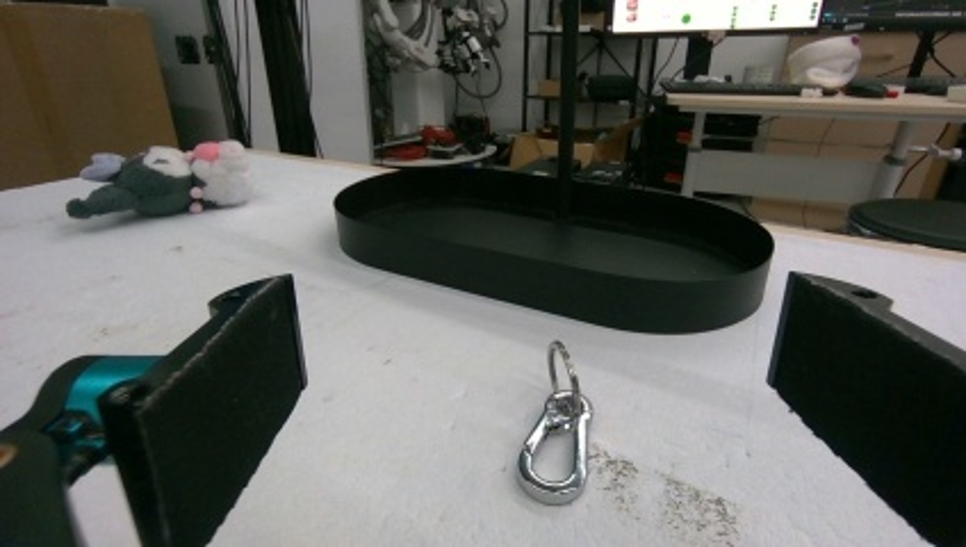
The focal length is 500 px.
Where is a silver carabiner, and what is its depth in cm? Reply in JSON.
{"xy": [568, 411], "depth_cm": 19.5}
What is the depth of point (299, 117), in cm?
145.4
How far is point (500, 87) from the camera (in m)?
3.441
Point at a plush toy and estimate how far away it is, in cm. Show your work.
Position in the image: (165, 181)
Opposite edges: (154, 146), (159, 214)
Size in pixels = sqrt((159 - 154)^2 + (214 - 146)^2) = 68 px
Actual size: about 5.6 cm
Depth = focal length * actual size / size in pixels = 500 * 5.6 / 68 = 41.2 cm
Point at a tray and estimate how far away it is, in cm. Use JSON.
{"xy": [648, 263], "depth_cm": 32.4}
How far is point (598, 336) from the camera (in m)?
0.246
